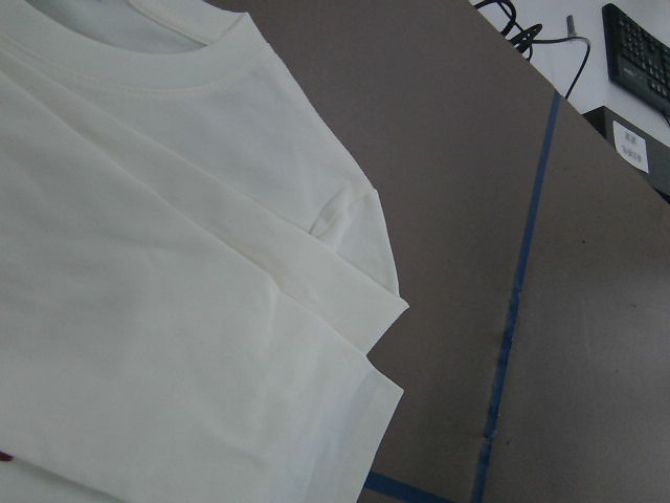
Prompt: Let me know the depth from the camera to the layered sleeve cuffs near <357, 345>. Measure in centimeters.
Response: 30.8 cm.

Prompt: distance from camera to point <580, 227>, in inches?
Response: 18.4 in.

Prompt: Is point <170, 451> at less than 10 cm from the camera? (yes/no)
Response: No.

